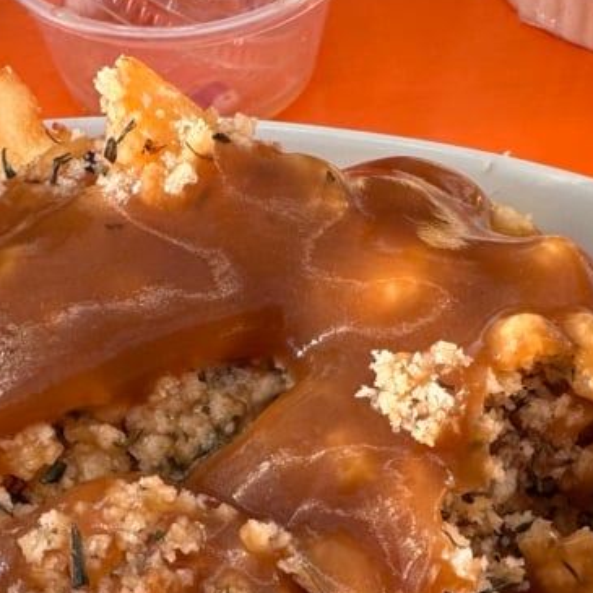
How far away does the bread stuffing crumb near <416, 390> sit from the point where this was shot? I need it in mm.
I'd say 237 millimeters.
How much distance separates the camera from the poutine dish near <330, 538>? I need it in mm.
Maybe 237 millimeters.
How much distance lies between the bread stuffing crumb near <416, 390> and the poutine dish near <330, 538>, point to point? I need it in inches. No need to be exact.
Just about 1 inch.
